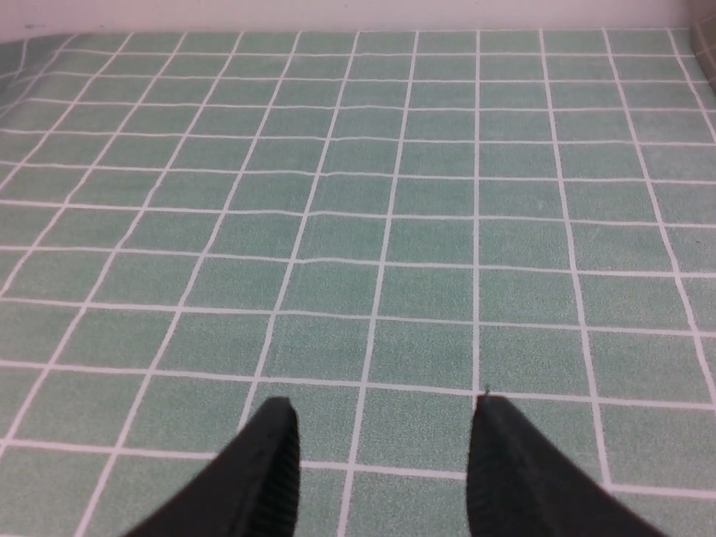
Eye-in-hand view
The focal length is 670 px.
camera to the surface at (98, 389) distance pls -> Around 29.0 centimeters
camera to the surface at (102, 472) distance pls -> Around 26.1 centimeters
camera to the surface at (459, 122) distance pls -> Around 44.0 centimeters
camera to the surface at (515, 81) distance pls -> Around 47.7 centimeters
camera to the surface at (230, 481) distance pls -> Around 8.5 centimeters
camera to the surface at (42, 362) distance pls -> Around 30.2 centimeters
